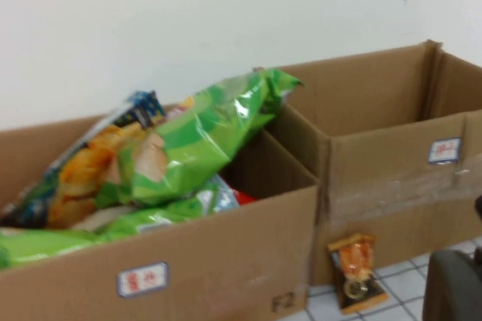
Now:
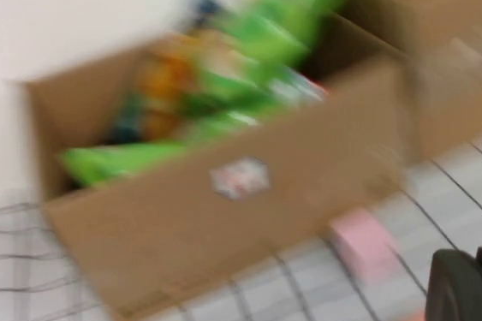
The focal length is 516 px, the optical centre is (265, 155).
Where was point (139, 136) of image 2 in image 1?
[45, 220]
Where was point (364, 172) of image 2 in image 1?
[269, 287]
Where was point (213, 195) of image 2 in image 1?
[112, 297]
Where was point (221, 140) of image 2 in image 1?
[131, 242]
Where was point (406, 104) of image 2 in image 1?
[316, 227]
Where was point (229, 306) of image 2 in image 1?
out of view
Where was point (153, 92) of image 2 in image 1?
[70, 177]
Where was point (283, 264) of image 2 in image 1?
out of view
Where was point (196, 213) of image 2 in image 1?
[90, 314]
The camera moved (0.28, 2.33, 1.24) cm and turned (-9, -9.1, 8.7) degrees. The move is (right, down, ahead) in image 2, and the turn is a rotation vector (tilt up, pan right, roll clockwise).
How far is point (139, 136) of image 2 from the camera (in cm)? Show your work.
Same point in image 1: (45, 220)
Lens distortion: small
Corrected for the turn = (45, 220) rotated by (9, 9.1, -8.7) degrees = (144, 162)
Parallax in y = 162 - 136 = 26 px
Pixels from centre = 162 - 155 = 7 px
Depth = (focal length * move down - pixels from centre * move ahead) / parallax = (516 * 2.33 - 7 * 1.24) / 26 = (1202.28 - 8.68) / 26 = 1193.6 / 26 = 45.9 cm
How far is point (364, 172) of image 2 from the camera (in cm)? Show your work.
Same point in image 1: (269, 287)
Lens distortion: small
Corrected for the turn = (269, 287) rotated by (9, 9.1, -8.7) degrees = (364, 197)
Parallax in y = 197 - 172 = 25 px
Pixels from centre = 197 - 155 = 42 px
Depth = (focal length * move down - pixels from centre * move ahead) / parallax = (516 * 2.33 - 42 * 1.24) / 25 = (1202.28 - 52.08) / 25 = 1150.2 / 25 = 46.0 cm
